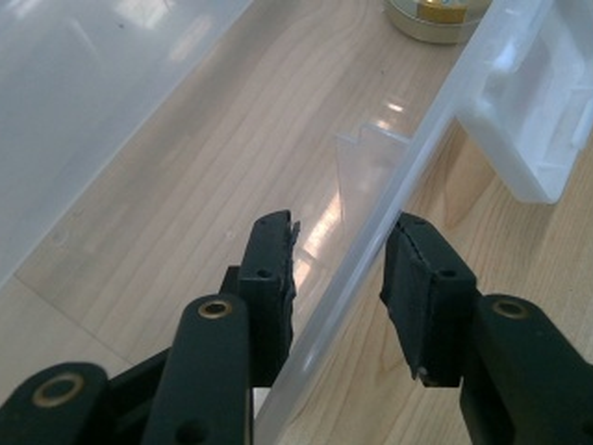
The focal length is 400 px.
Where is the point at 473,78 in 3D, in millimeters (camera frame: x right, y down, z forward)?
(45, -37, 102)

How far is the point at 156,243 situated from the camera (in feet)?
0.65

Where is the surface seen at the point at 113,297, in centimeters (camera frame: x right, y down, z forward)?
(-8.6, 3.6, 19.0)

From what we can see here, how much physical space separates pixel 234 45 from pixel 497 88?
178mm

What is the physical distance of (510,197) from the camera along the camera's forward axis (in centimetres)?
18.4

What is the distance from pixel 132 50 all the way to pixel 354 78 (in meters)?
0.14

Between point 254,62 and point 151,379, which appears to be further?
point 254,62

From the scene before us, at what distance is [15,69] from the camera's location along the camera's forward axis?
0.25m

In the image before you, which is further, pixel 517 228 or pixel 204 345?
pixel 517 228

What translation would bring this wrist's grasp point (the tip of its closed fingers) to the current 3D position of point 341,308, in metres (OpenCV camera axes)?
(-0.001, 0.011, -0.028)

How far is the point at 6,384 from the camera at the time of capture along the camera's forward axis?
0.18m

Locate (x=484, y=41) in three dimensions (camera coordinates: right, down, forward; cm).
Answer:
(4.9, -4.7, 10.3)

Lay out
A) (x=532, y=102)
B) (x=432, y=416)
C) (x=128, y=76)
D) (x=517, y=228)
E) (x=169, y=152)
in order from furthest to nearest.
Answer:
(x=128, y=76), (x=169, y=152), (x=517, y=228), (x=432, y=416), (x=532, y=102)

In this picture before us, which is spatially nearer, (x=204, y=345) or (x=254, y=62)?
(x=204, y=345)

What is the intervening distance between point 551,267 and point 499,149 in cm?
8.6

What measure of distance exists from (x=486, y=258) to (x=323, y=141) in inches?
3.76

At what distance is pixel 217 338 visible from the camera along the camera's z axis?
0.07 metres

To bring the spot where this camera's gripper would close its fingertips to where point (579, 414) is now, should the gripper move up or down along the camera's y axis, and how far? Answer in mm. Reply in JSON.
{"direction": "down", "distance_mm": 16}

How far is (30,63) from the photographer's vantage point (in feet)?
0.83

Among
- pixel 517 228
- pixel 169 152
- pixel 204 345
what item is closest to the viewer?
pixel 204 345

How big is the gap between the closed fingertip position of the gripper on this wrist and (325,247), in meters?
0.07

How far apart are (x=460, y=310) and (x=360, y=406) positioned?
0.341 feet

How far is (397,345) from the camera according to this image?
0.546 feet

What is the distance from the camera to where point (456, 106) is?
0.10 metres

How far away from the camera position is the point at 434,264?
77 mm

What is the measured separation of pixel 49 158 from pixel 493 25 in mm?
227

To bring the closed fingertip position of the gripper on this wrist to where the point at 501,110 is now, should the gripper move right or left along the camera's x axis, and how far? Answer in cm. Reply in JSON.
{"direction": "right", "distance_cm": 4.5}
